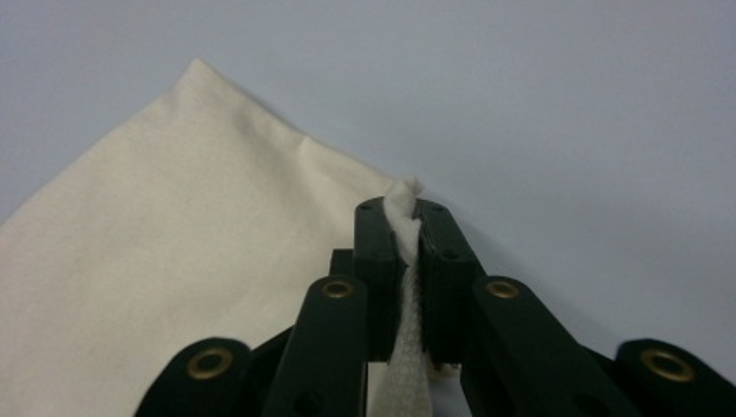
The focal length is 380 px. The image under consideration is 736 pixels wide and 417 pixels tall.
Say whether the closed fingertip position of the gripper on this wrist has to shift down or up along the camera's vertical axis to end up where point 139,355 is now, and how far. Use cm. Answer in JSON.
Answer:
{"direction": "down", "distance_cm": 3.1}

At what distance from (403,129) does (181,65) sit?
10.4 cm

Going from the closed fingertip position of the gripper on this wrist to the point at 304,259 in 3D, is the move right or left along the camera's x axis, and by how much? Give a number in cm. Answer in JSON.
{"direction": "left", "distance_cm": 2.6}

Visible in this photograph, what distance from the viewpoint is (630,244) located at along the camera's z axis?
0.370ft

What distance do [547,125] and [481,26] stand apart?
0.177 ft

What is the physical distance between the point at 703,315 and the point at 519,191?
58 mm

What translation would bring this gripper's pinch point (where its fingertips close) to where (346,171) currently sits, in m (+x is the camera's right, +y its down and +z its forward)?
(-0.015, -0.018, 0.001)

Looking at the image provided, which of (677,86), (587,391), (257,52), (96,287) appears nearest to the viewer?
(587,391)

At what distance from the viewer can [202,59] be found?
162 millimetres

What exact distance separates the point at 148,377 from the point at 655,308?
136 mm

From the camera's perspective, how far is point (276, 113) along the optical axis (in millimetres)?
147

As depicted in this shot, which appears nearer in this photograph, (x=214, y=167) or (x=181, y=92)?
(x=214, y=167)

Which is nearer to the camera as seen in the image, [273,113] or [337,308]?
[337,308]

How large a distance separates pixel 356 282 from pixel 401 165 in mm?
66

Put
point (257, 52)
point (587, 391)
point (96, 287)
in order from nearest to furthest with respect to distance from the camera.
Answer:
point (587, 391) → point (96, 287) → point (257, 52)

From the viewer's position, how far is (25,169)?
0.148m

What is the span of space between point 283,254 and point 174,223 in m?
0.039

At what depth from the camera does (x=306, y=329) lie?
6.1cm

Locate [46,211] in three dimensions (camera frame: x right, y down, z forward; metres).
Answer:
(-0.118, 0.001, 0.137)

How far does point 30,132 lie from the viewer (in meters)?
0.156

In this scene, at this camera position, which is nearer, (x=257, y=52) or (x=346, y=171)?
(x=346, y=171)

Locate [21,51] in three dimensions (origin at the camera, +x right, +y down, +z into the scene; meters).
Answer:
(-0.165, -0.075, 0.180)

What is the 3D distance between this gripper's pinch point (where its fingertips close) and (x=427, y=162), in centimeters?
3.1

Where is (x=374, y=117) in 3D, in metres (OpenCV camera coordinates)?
(0.002, -0.034, 0.141)

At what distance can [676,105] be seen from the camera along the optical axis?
0.131m

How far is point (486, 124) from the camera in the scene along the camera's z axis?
0.444ft

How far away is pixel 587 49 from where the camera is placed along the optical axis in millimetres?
145
